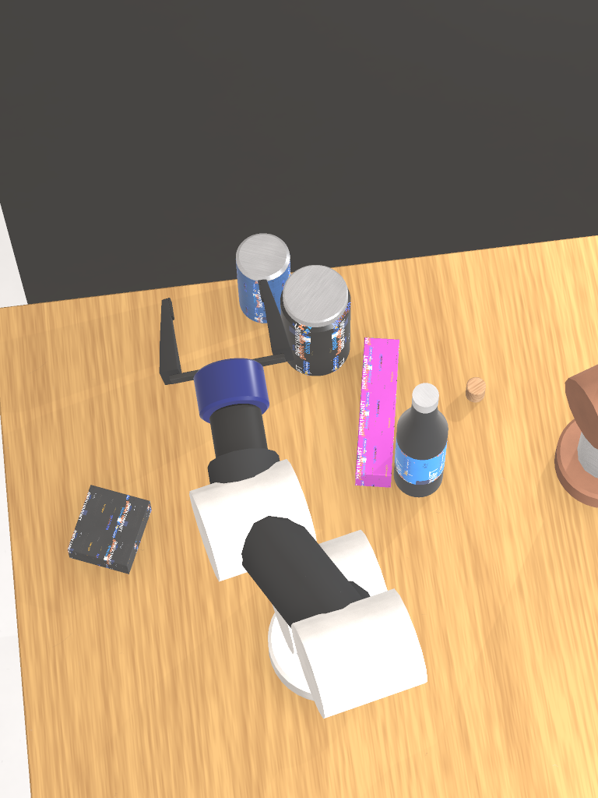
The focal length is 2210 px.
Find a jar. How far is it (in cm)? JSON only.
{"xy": [317, 319], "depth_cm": 262.0}
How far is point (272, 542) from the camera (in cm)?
239.0
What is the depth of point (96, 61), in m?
2.957
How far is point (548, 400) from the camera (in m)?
2.735
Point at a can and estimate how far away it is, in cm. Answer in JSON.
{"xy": [261, 266], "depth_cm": 268.0}
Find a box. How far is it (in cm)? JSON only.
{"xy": [377, 412], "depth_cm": 268.9}
